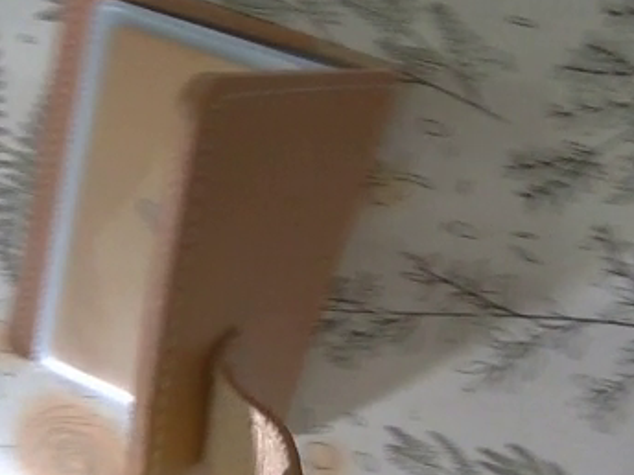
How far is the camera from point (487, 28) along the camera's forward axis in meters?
0.150

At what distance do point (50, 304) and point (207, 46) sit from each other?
85mm

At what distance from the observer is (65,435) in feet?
0.674

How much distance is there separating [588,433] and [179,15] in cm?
13.4

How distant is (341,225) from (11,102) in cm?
9.4

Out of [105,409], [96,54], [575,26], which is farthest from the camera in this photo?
[105,409]

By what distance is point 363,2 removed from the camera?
0.154 metres

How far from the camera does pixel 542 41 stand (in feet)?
0.484

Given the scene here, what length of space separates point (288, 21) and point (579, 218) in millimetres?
76

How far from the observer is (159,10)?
16.5 centimetres

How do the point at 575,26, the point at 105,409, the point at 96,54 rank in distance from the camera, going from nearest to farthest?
the point at 575,26, the point at 96,54, the point at 105,409

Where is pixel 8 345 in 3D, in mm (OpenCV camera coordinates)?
(-89, 31, 202)

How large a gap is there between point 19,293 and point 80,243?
0.027m

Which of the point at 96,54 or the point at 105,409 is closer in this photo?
the point at 96,54

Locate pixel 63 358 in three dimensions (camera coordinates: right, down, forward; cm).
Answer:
(-7.1, 3.4, 19.8)

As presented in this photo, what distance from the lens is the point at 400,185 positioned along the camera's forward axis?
162 mm

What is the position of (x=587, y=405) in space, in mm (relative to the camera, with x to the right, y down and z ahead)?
(61, 38, 164)

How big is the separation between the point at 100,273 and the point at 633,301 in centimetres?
12.8

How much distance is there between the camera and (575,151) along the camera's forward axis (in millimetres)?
151

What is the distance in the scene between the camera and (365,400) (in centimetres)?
17.8

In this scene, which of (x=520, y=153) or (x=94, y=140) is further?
(x=94, y=140)

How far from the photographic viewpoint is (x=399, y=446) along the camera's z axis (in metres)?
0.179
